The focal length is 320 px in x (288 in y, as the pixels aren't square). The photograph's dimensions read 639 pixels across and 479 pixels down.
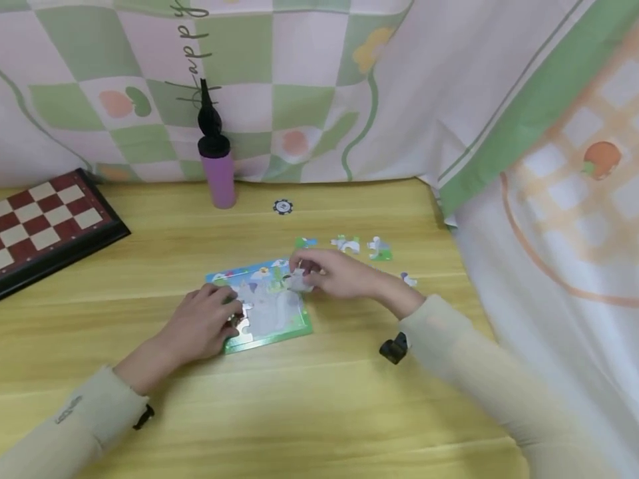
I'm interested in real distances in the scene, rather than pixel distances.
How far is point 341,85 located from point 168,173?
361 mm

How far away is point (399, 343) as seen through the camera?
1.308 ft

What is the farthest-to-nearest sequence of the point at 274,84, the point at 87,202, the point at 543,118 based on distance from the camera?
the point at 87,202 > the point at 543,118 > the point at 274,84

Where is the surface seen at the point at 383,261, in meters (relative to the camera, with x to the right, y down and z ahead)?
(0.118, 0.046, 0.607)

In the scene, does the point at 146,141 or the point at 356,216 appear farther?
the point at 356,216

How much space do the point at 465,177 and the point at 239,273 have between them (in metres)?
0.436

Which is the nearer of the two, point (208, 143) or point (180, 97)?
point (180, 97)

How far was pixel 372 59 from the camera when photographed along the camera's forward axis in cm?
40.6

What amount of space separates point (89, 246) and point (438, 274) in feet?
2.033

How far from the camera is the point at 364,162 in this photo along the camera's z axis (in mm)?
620

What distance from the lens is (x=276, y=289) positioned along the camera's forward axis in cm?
54.1

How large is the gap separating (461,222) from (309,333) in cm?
36.7

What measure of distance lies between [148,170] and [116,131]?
0.110 metres

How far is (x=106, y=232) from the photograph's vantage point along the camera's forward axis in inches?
20.28

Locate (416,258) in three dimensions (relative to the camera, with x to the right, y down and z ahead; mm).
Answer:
(180, 39, 620)

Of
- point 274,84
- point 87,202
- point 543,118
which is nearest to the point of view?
point 274,84

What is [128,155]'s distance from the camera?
0.513m

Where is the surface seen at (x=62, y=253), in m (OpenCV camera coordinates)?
(-0.416, 0.025, 0.475)

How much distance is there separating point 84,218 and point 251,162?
312 millimetres

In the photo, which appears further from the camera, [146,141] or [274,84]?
[146,141]

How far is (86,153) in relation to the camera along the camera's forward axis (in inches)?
19.68

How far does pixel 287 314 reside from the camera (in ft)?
1.703

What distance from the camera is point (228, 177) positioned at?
0.549m
